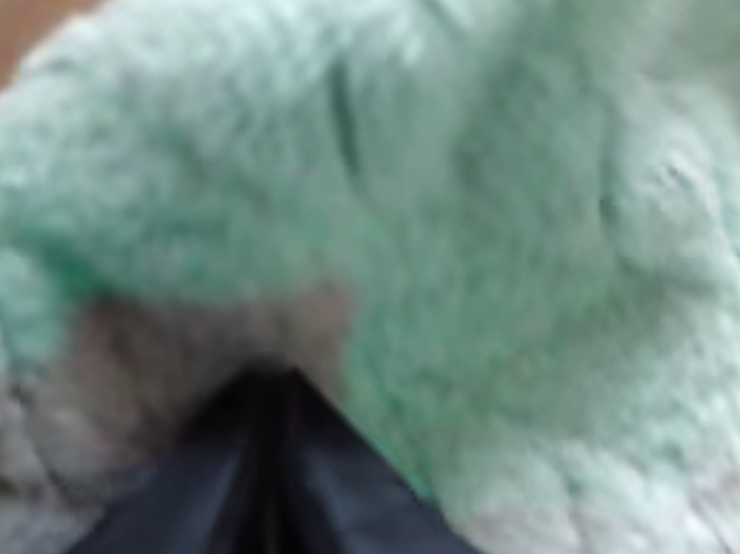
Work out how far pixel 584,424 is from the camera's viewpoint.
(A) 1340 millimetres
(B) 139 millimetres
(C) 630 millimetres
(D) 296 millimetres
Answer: (B) 139 millimetres
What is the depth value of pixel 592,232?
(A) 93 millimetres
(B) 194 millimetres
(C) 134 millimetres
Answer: (C) 134 millimetres
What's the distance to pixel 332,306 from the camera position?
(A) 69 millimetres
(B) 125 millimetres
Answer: (B) 125 millimetres
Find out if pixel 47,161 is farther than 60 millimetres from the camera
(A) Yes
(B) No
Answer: (A) Yes
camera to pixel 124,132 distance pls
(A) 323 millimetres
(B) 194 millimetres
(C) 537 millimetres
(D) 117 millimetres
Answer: (D) 117 millimetres
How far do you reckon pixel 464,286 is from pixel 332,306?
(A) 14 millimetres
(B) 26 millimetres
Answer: (A) 14 millimetres
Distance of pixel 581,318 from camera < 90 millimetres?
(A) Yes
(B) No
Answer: (B) No
